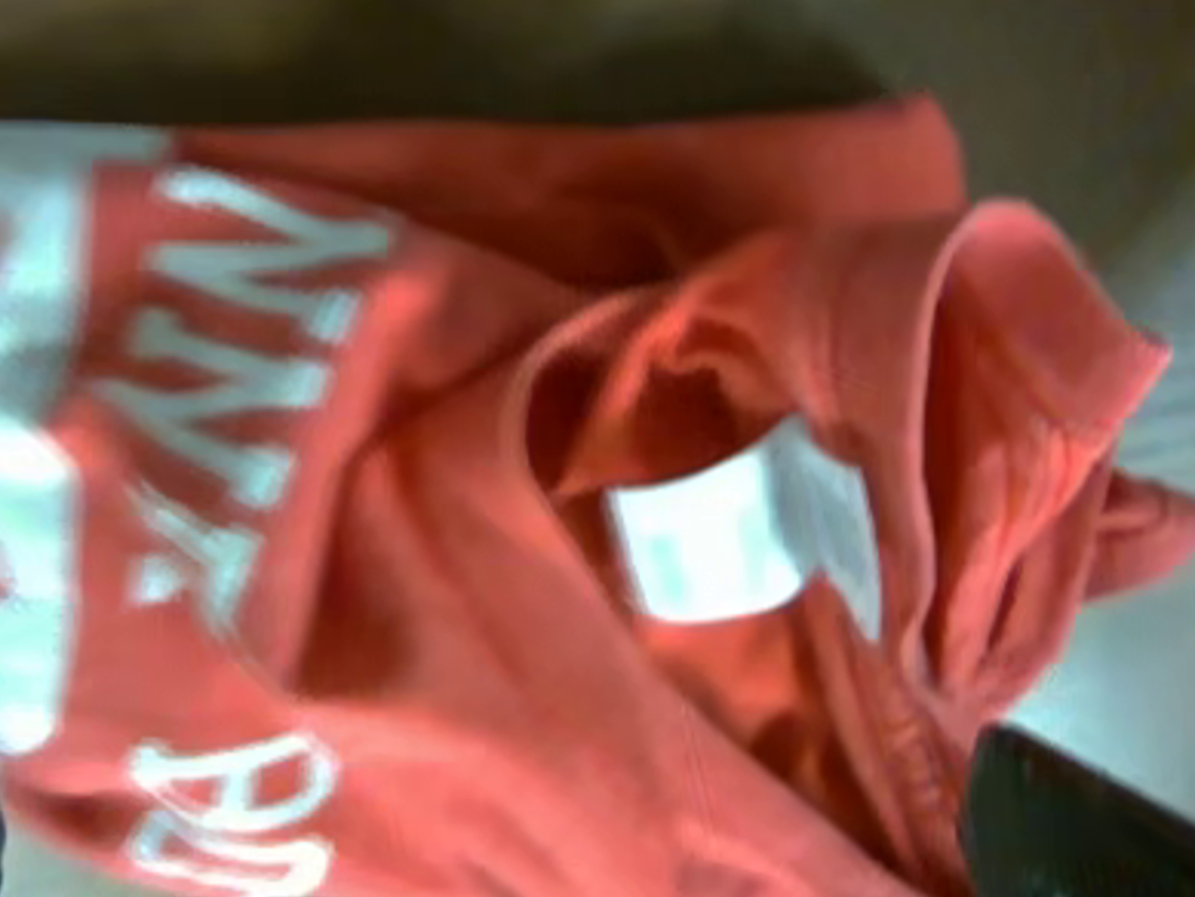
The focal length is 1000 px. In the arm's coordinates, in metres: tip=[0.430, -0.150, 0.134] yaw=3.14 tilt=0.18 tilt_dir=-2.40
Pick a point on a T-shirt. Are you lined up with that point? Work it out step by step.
T-shirt: at (529, 508)
Going straight down, the gripper lands at: (414, 431)
Offset right in the picture ≈ 0.021 m
Offset up in the picture ≈ -0.011 m
Picture right, in the arm's axes = (cos(yaw), sin(yaw)) = (cos(3.14), sin(3.14)) = (-1.000, 0.002)
Picture up, in the arm's axes = (-sin(yaw), cos(yaw)) = (-0.002, -1.000)
Move = offset right * picture right + offset up * picture up = 0.021 * (-1.000, 0.002) + (-0.011) * (-0.002, -1.000) = (-0.021, 0.011) m
Target = tip + move = (0.430, -0.150) + (-0.021, 0.011) = (0.409, -0.139) m
Distance to move = sqrt((-0.021)^2 + 0.011^2) = 0.024 m
Lined up (within 0.02 m)? 0.024 >= 0.02, so no
